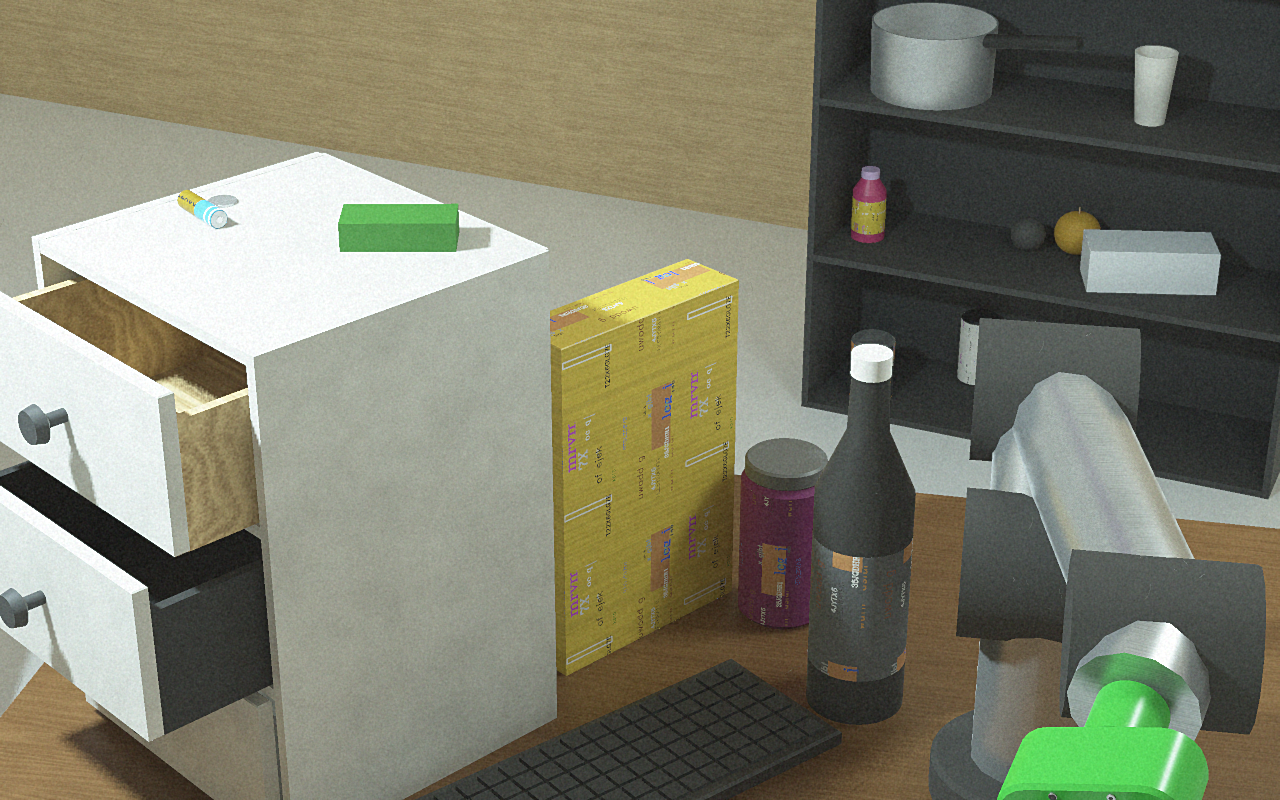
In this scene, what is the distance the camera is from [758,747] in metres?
1.70

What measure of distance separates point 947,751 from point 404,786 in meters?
0.40

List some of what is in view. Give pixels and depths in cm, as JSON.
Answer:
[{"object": "jar", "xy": [777, 531], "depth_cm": 183.1}, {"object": "bottle", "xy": [861, 559], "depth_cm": 169.1}]

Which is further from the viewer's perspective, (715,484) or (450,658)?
(715,484)

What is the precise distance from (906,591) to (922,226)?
2.19m

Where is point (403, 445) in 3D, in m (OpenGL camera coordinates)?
(-0.162, -0.031, -1.552)

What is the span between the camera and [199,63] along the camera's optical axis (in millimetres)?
5031

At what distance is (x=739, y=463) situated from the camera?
368.6cm

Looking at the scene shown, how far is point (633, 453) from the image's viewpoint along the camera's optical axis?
1.78 meters

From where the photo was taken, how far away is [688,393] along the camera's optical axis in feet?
5.92

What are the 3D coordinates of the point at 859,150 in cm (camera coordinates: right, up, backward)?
(37.3, 42.4, -386.3)

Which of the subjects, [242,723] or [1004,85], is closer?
[242,723]

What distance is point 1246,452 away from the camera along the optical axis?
12.131ft

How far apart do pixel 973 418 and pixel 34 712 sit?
2.500 feet

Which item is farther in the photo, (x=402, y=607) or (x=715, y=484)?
(x=715, y=484)

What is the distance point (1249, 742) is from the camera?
173.7cm

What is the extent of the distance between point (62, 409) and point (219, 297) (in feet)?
0.42

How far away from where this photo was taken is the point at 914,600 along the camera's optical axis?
1.92 metres
